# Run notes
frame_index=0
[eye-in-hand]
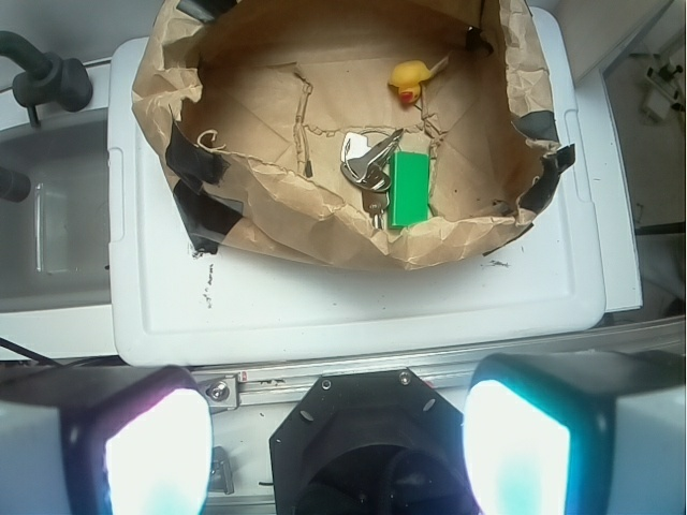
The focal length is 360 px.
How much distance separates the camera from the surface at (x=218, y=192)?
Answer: 8 in
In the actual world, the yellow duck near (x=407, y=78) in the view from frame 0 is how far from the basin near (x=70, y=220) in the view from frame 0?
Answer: 13 in
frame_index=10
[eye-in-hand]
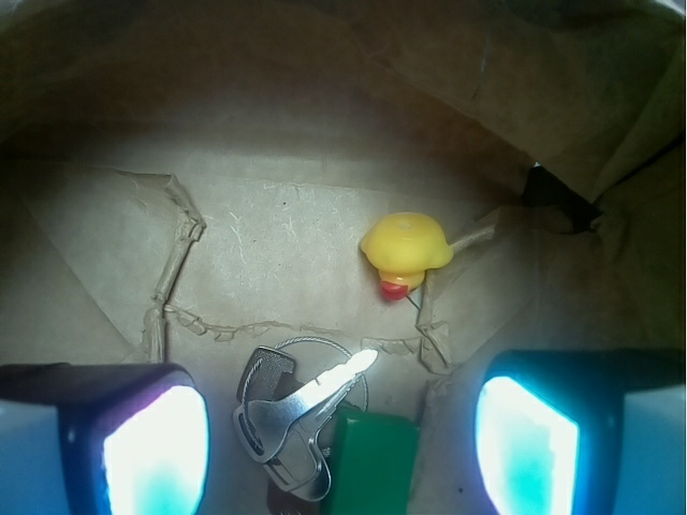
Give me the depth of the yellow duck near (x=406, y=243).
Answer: 5 in
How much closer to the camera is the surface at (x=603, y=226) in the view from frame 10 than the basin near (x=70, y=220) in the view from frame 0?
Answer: 8 in
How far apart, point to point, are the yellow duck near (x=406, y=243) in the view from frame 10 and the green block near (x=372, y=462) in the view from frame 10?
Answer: 3 in
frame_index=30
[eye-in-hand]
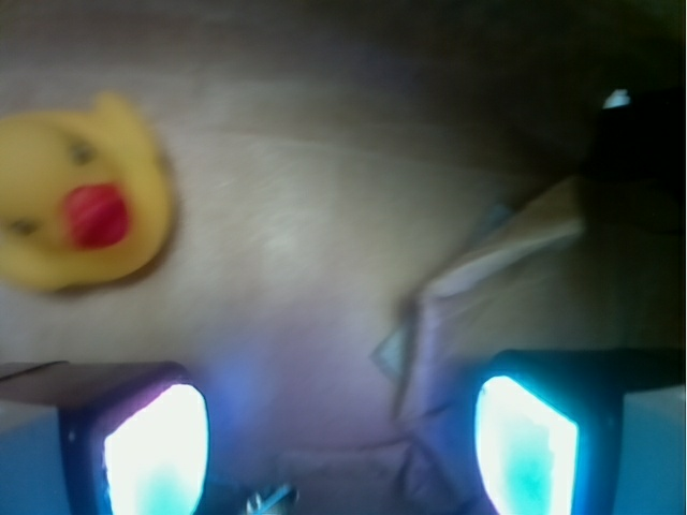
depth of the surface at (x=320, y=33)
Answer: 3 in
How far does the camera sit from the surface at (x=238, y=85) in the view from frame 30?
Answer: 3 in
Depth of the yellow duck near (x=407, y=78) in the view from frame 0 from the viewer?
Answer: 11 in
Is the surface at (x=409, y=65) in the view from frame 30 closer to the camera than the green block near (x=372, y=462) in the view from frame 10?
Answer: yes
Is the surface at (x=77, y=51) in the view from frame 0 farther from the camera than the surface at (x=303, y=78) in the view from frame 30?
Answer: yes
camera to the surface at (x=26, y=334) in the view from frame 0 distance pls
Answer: 12 in
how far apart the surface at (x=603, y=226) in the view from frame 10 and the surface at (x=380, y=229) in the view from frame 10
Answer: 3 in
